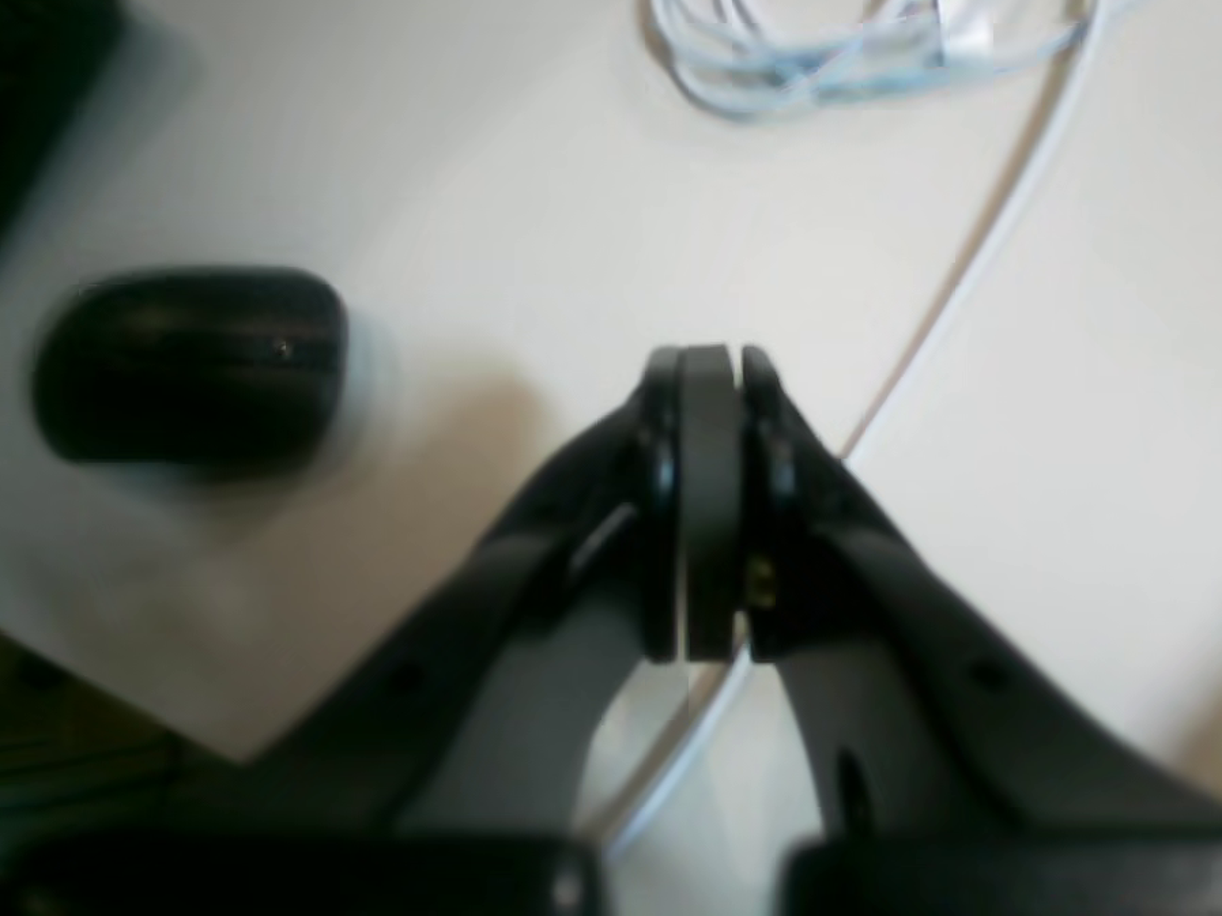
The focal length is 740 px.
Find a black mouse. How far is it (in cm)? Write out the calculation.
Location: (188, 365)
Opposite edges: (30, 375), (344, 375)
Size in the image = 344 - 30 = 314 px
Real size ~ 10.0 cm
Distance = focal length * real size / size in the image = 740 * 10.0 / 314 = 23.6 cm
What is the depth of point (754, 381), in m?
0.109
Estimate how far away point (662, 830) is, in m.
0.181
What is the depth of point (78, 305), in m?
0.227
